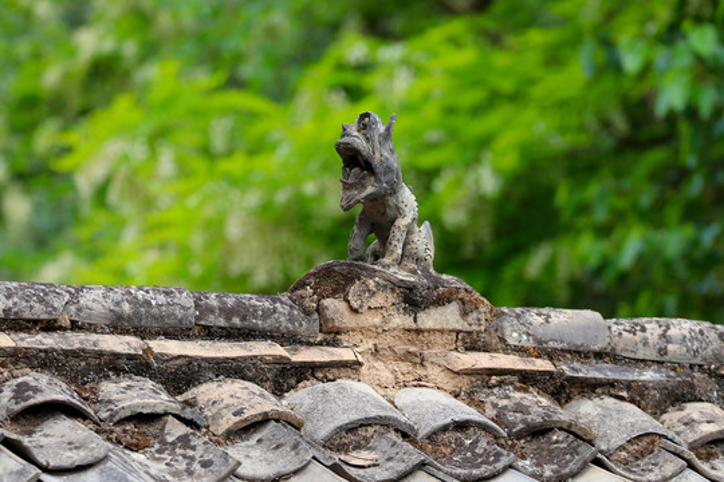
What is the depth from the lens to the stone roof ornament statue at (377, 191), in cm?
886.5
